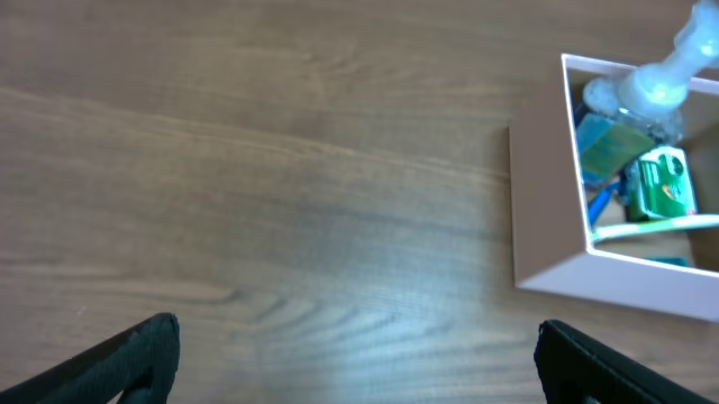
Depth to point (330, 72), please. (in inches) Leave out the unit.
16.4
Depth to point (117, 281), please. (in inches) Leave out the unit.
11.6
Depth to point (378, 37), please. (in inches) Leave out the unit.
17.7
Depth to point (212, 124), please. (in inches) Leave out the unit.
14.6
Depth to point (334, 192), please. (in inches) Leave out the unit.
13.8
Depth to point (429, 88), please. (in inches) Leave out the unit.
16.6
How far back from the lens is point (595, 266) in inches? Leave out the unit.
9.9
